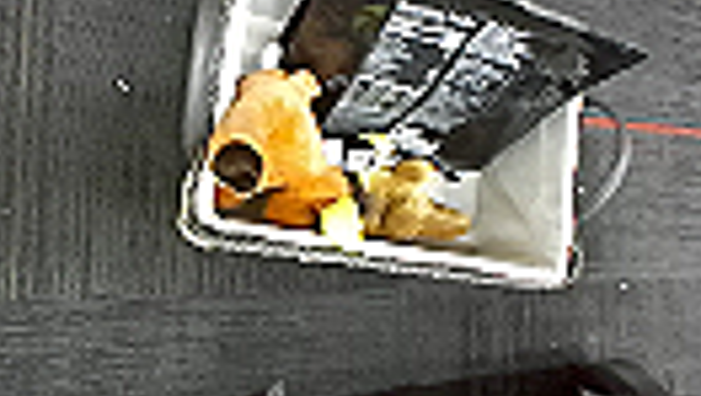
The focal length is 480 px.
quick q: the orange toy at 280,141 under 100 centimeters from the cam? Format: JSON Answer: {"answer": true}
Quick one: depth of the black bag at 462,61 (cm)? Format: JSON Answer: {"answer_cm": 41.9}
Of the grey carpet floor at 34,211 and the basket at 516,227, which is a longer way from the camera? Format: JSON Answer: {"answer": "basket"}
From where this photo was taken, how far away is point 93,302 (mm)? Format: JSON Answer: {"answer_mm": 489}
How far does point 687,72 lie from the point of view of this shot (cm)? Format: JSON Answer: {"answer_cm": 85.4}
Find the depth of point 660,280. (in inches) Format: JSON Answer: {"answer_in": 31.5}
